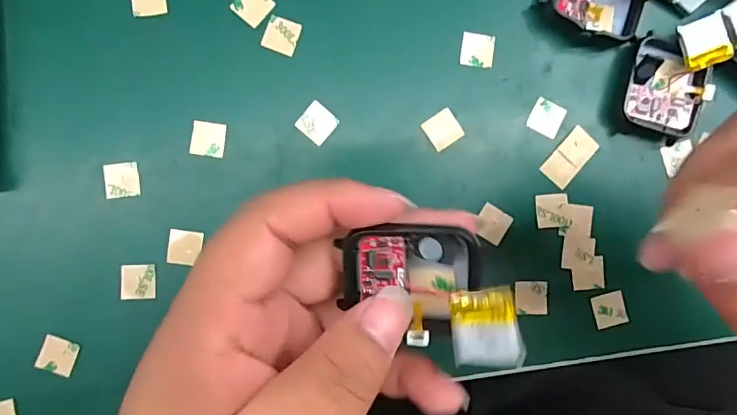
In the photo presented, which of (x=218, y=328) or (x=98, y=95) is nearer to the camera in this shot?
(x=218, y=328)

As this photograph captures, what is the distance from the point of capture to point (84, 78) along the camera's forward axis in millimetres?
210

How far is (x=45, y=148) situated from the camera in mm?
214

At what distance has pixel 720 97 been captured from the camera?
231 mm

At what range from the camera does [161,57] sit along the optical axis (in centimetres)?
21.6

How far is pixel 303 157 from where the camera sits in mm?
219

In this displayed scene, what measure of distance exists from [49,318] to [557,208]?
0.239 m

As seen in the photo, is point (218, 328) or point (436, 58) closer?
point (218, 328)

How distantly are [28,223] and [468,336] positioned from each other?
0.651 feet

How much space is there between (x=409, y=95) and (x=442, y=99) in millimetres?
16

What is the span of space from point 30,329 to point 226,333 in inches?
5.82

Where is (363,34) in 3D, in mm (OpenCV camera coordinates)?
(-2, -82, 221)

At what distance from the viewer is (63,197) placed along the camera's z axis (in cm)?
21.7

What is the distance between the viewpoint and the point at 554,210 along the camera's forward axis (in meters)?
0.229

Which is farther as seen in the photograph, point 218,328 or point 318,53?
point 318,53

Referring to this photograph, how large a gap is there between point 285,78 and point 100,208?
10.3 centimetres

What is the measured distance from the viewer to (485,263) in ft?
0.747

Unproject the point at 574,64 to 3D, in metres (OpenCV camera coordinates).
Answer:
(0.098, -0.068, 0.224)

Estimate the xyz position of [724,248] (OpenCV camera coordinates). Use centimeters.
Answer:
(7.7, 0.9, 10.5)

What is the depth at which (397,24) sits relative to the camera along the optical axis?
0.221 metres

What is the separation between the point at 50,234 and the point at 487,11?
8.93 inches
